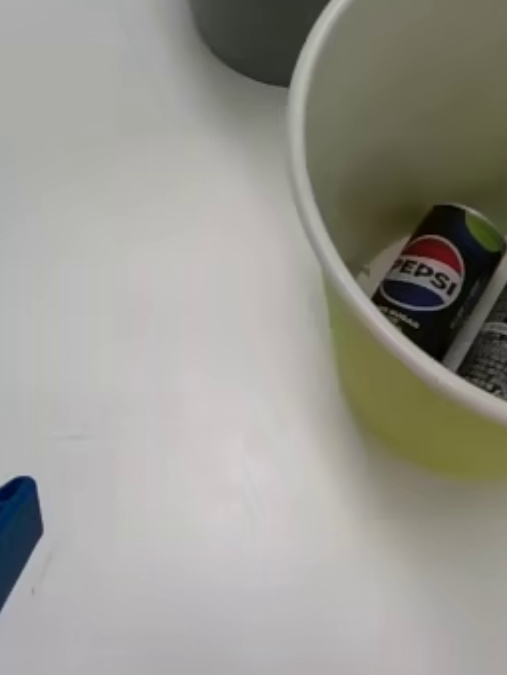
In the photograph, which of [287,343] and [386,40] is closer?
[386,40]

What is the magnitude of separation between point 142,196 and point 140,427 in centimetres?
14.5

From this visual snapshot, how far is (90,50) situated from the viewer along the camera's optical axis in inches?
20.77

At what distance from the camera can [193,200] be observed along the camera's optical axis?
1.608 feet

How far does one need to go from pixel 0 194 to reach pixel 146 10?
0.542ft

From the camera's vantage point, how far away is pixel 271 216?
1.588 feet

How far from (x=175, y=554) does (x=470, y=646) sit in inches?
6.28

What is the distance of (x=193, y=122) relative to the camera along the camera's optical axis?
0.51 meters

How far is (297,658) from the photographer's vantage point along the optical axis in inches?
16.06

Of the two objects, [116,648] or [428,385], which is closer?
[428,385]

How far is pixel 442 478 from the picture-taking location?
43.2cm

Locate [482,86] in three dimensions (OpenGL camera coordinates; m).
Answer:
(0.109, 0.120, -0.356)

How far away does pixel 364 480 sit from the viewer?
1.423ft

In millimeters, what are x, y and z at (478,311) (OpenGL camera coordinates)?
(126, 15, -432)

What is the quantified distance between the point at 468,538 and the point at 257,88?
310 millimetres

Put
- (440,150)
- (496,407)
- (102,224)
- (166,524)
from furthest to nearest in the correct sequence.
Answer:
(102,224), (166,524), (440,150), (496,407)

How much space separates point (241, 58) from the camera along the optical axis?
0.50m
